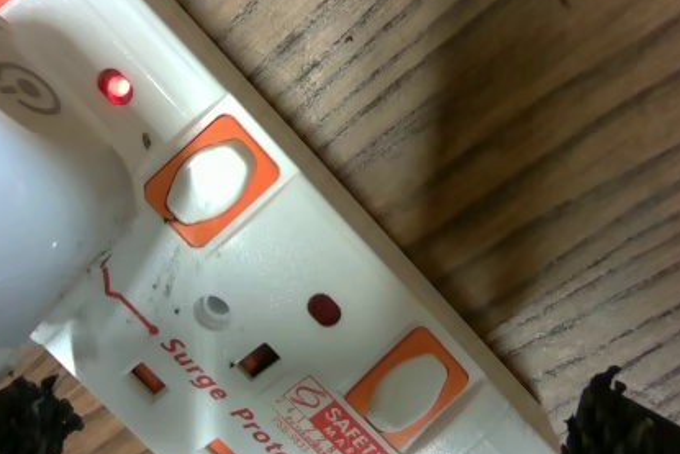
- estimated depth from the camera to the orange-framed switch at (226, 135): 9.7 cm.
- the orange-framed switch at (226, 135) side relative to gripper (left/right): Left.
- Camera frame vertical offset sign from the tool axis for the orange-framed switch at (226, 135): Up.
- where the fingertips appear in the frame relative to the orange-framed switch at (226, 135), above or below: Below.
